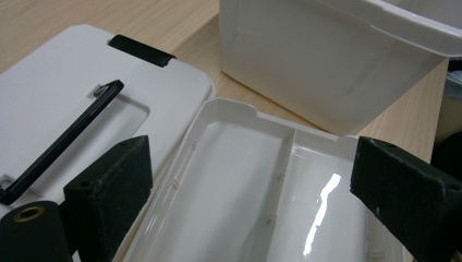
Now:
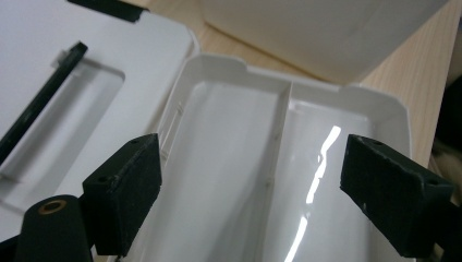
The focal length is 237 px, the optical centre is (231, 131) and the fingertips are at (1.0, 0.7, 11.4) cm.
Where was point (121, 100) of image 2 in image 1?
[144, 132]
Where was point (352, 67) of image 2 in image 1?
[349, 120]
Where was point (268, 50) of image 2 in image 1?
[276, 100]
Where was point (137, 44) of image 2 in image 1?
[163, 85]
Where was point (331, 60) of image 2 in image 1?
[331, 113]
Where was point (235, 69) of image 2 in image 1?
[246, 113]
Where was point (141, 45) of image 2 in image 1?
[166, 86]
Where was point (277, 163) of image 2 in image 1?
[279, 201]
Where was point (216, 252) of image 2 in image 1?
out of view
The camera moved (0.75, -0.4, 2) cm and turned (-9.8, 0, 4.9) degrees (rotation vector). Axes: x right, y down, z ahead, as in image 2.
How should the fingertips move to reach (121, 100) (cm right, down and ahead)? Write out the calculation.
Same point in image 1: (144, 132)
Lens distortion: small
With the camera's turn undone = (144, 132) rotated by (9.8, 0, -4.9) degrees = (142, 99)
Disparity in x = 142 - 121 = 21 px
Pixels from centre = 142 - 231 = -89 px
Depth = (focal length * move right - pixels from centre * move ahead) / disparity = (237 * 0.75 - (-89) * 2) / 21 = (177.75 - (-178)) / 21 = 355.75 / 21 = 16.9 cm
Right of the camera = (x - centre x) * depth / focal length = (121 - 231) * 16.9 / 237 = -7.8 cm
Down from the camera = (y - centre y) * depth / focal length = (100 - 131) * 16.9 / 237 = -2.2 cm
Offset = (right, down, depth) - fingertips = (-7.8, -2.2, 16.9) - (1.0, 0.7, 11.4) = (-8.8, -2.9, 5.5) cm
Would the fingertips close on that exact spot? no
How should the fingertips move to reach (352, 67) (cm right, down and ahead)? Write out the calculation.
Same point in image 1: (349, 120)
Lens distortion: small
With the camera's turn undone = (349, 120) rotated by (9.8, 0, -4.9) degrees = (349, 68)
Disparity in x = 349 - 352 = -3 px, too small to triangulate
Depth ≈ 17.9 cm
Right of the camera = (x - centre x) * depth / focal length = (352 - 231) * 17.9 / 237 = 9.1 cm
Down from the camera = (y - centre y) * depth / focal length = (67 - 131) * 17.9 / 237 = -4.8 cm
Offset = (right, down, depth) - fingertips = (9.1, -4.8, 17.9) - (1.0, 0.7, 11.4) = (8.1, -5.5, 6.5) cm
Would the fingertips close on that exact spot? no
